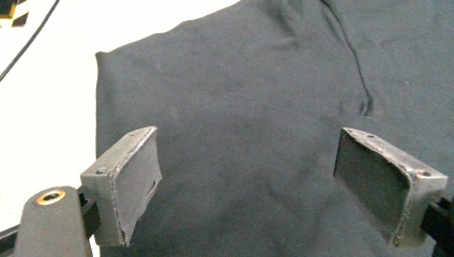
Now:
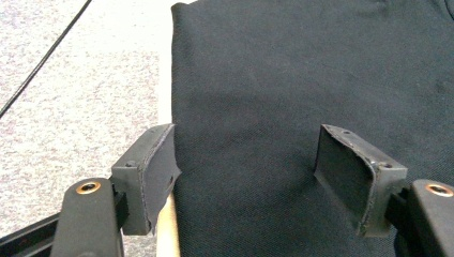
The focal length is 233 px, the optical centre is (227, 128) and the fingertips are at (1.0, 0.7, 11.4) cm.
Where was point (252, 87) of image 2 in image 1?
[174, 125]
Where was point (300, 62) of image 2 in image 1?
[220, 97]
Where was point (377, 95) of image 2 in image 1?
[289, 122]
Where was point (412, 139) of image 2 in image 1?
[318, 159]
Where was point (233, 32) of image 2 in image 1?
[157, 74]
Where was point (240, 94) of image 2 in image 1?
[162, 133]
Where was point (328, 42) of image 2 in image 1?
[246, 75]
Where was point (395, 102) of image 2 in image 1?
[304, 126]
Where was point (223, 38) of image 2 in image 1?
[146, 80]
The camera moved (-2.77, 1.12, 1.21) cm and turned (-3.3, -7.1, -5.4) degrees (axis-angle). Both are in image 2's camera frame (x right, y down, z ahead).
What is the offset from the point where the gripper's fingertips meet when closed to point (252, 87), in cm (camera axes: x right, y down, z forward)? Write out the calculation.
Same point in image 1: (174, 125)
Lens distortion: small
Corrected for the turn = (174, 125) rotated by (3.3, 7.1, 5.4) degrees = (205, 108)
Parallax in x = 205 - 252 = -47 px
Pixels from centre = 205 - 227 = -22 px
Depth = (focal length · move right - pixels from centre · move ahead) / parallax = (233 · (-2.77) - (-22) · 1.21) / (-47) = (-645.41 - (-26.62)) / (-47) = -618.79 / (-47) = 13.2 cm
Right of the camera = (x - centre x) · depth / focal length = (252 - 227) · 13.2 / 233 = 1.4 cm
Down from the camera = (y - centre y) · depth / focal length = (87 - 128) · 13.2 / 233 = -2.3 cm
From the fingertips = (right, down, depth) - fingertips = (1.4, -2.3, 13.2) - (1.0, 0.7, 11.4) = (0.4, -3.0, 1.8) cm
Would the fingertips close on that exact spot? no
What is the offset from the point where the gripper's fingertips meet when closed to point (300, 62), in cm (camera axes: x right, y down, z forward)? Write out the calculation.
Same point in image 1: (220, 97)
Lens distortion: small
Corrected for the turn = (220, 97) rotated by (3.3, 7.1, 5.4) degrees = (253, 84)
Parallax in x = 253 - 300 = -47 px
Pixels from centre = 253 - 227 = 26 px
Depth = (focal length · move right - pixels from centre · move ahead) / parallax = (233 · (-2.77) - 26 · 1.21) / (-47) = (-645.41 - 31.46) / (-47) = -676.87 / (-47) = 14.4 cm
Right of the camera = (x - centre x) · depth / focal length = (300 - 227) · 14.4 / 233 = 4.5 cm
Down from the camera = (y - centre y) · depth / focal length = (62 - 128) · 14.4 / 233 = -4.1 cm
From the fingertips = (right, down, depth) - fingertips = (4.5, -4.1, 14.4) - (1.0, 0.7, 11.4) = (3.5, -4.8, 3.0) cm
Would the fingertips close on that exact spot? no
